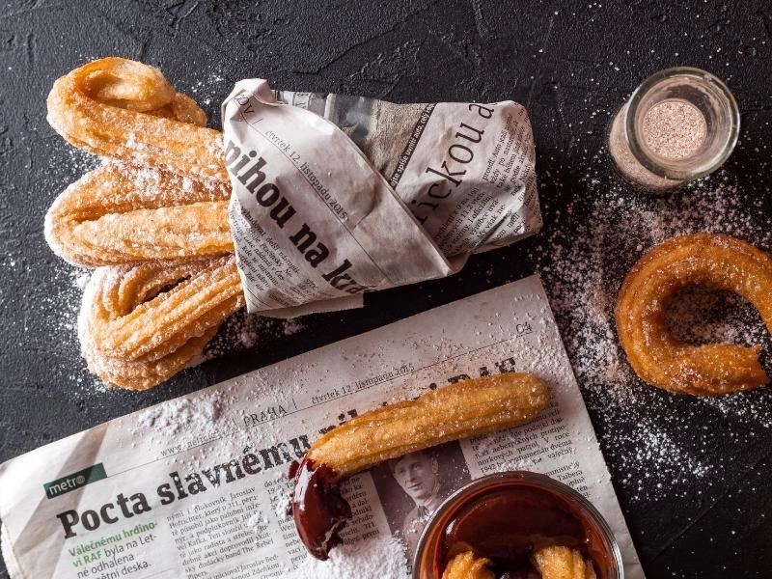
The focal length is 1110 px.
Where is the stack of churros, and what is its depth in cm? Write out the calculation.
Pixel: (144, 220)
Endpoints: (121, 58), (164, 379)
Size in pixels = √((164 − 121)² + (379 − 58)²) = 324 px
Actual size ≈ 16.8 cm
Depth = focal length × actual size ÷ size in pixels = 1110 × 16.8 ÷ 324 = 57.6 cm
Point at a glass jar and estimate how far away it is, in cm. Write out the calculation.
Pixel: (675, 129)
Endpoints: (618, 169), (729, 90)
Size in pixels = √((729 − 618)² + (169 − 90)²) = 136 px
Actual size ≈ 6.9 cm
Depth = focal length × actual size ÷ size in pixels = 1110 × 6.9 ÷ 136 = 56.3 cm
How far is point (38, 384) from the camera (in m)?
0.62
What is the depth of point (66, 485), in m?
0.61
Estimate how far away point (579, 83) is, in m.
0.60
